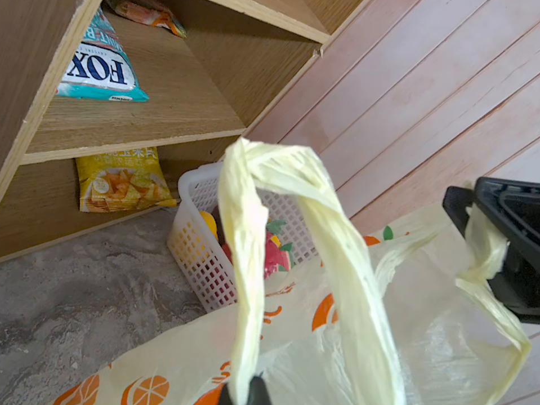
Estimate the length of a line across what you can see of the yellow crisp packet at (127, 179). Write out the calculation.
True size: about 11.1 cm
Edge pixels: (79, 185), (162, 176)
Apparent size = sqrt((162 - 79)^2 + (185 - 176)^2) = 83 px
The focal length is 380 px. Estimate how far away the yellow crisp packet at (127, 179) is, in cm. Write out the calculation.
Distance from the camera = focal length * true size / apparent size = 380 * 11.1 / 83 = 50.8 cm
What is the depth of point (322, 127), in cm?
68.4
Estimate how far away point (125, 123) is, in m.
0.35
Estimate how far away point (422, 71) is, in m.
0.59
